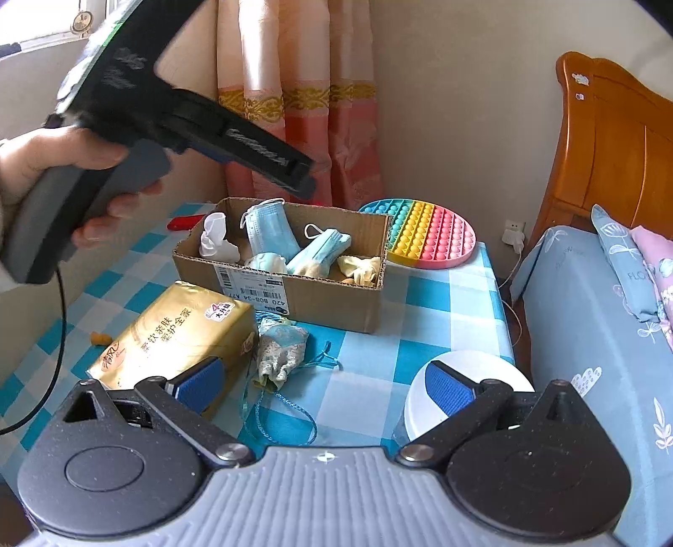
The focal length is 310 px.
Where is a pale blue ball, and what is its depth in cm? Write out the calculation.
Pixel: (265, 261)
Opposite edges: (251, 258), (286, 266)
Apparent size = sqrt((286 - 251)^2 + (266 - 258)^2) = 36 px
True size ≈ 4.0 cm
Depth = focal length * true size / apparent size = 310 * 4.0 / 36 = 34.4 cm
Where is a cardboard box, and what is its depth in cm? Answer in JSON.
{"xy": [332, 301], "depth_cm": 29.8}
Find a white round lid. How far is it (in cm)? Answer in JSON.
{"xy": [501, 370], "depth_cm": 19.6}
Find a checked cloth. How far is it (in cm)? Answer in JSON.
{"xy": [425, 303], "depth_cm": 36.0}
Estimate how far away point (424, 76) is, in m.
0.832
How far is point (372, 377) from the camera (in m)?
0.280
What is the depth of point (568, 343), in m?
0.599
